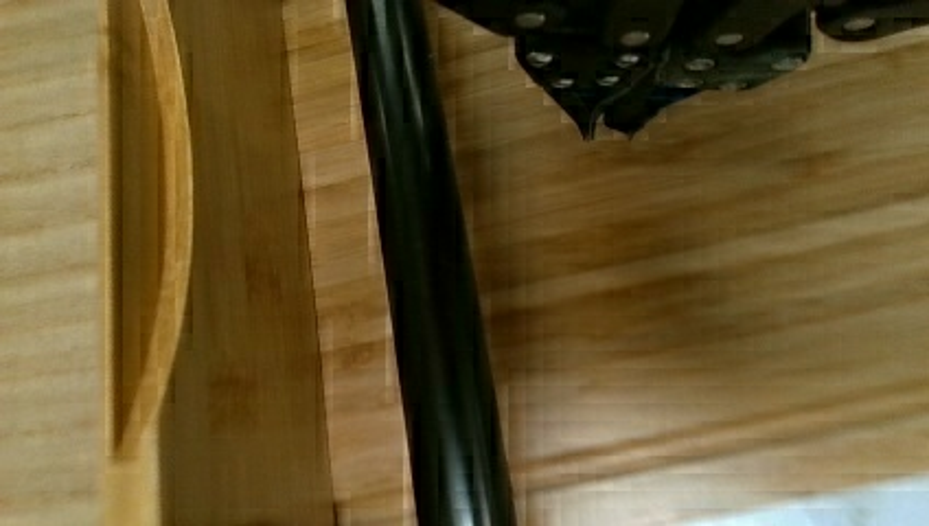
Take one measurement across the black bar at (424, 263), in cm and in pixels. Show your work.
True span ~ 2.1 cm
Edges: (385, 269), (470, 257)
Apparent span = sqrt((470 - 385)**2 + (269 - 257)**2) = 86 px
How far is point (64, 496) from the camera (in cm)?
22.1
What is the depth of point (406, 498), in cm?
20.7
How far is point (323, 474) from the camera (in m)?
0.205
